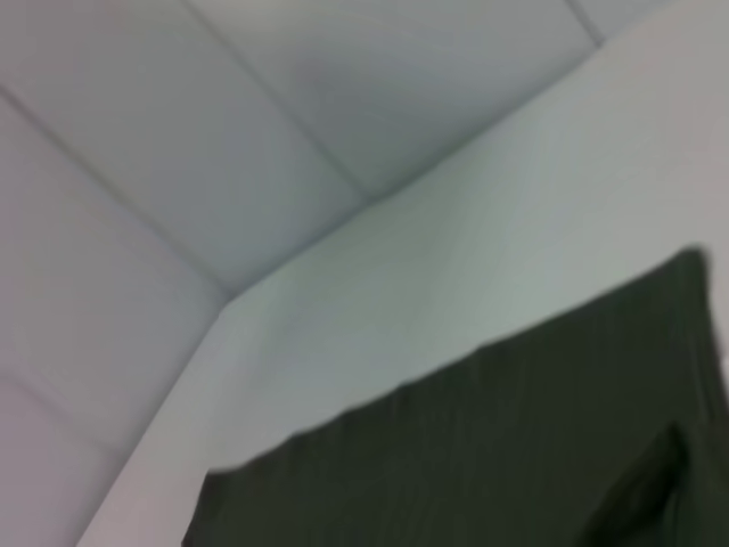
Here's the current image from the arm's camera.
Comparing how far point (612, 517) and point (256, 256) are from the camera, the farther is point (256, 256).
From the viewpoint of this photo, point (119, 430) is 1.045 m away.
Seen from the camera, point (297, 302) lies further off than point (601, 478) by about 0.623 m.
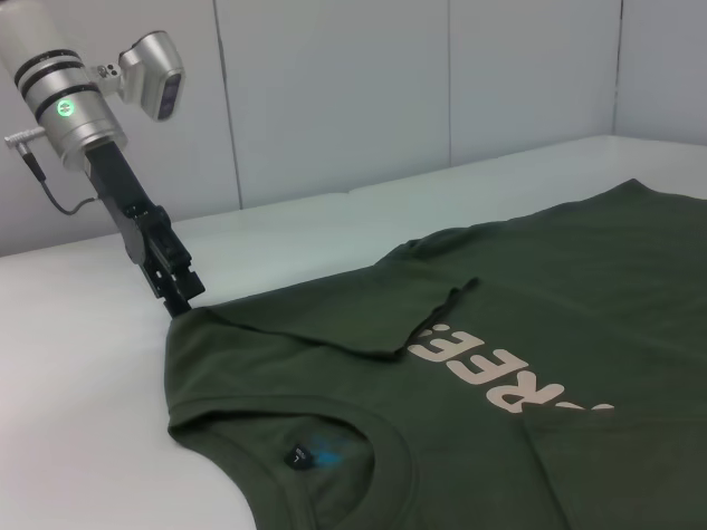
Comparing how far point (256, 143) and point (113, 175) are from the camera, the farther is point (256, 143).
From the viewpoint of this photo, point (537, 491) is 0.346 m away.
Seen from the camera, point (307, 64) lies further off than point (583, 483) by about 0.647 m.
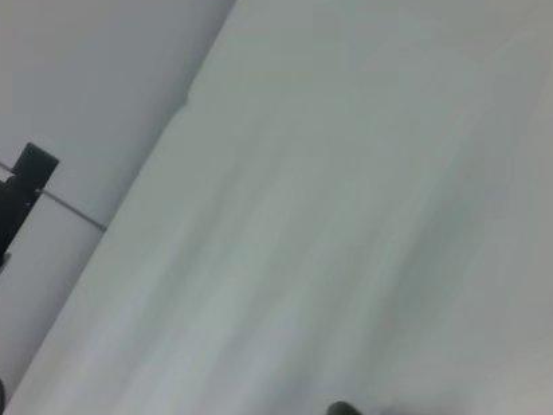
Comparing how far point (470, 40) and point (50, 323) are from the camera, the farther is point (50, 323).
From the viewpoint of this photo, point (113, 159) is 0.869 m away.
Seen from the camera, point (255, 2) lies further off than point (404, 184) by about 0.380 m.
